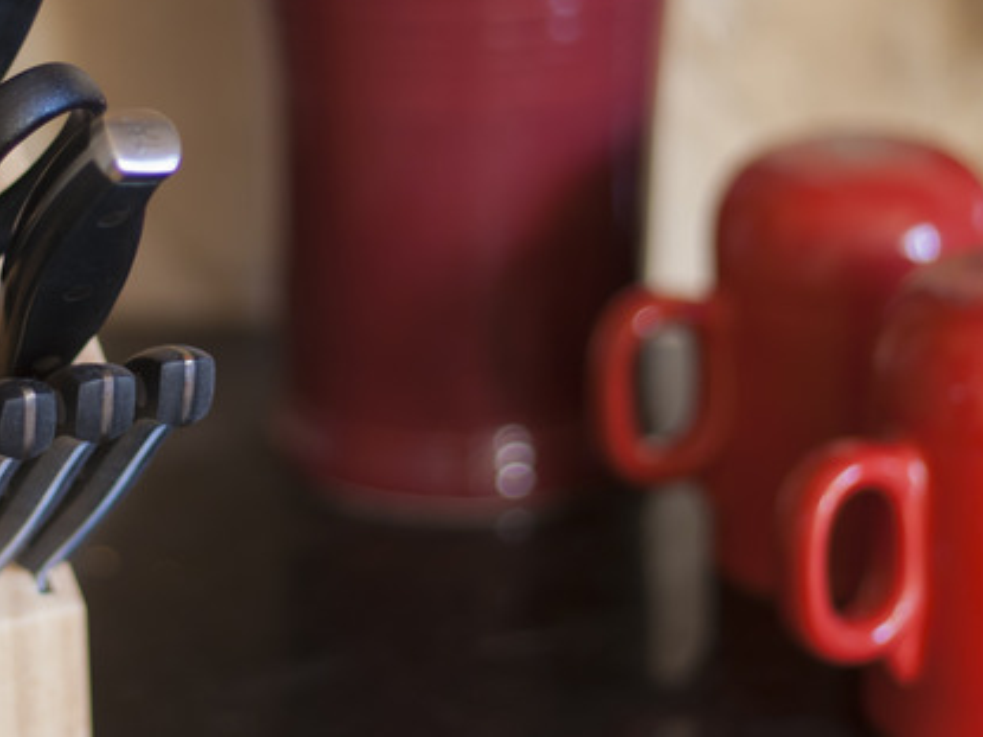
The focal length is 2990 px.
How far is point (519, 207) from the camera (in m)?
1.009
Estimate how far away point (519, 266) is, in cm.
101.8
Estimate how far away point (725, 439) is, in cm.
99.0
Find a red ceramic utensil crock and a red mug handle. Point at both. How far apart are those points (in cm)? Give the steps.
Red ceramic utensil crock: at (458, 195), depth: about 100.6 cm
Red mug handle: at (813, 548), depth: about 86.5 cm
Gap in the image plane: about 13.9 cm
Depth gap = 100.6 - 86.5 = 14.1 cm
Distance = sqrt(gap in the image plane^2 + depth gap^2) = sqrt(13.9^2 + 14.1^2) = 19.8 cm
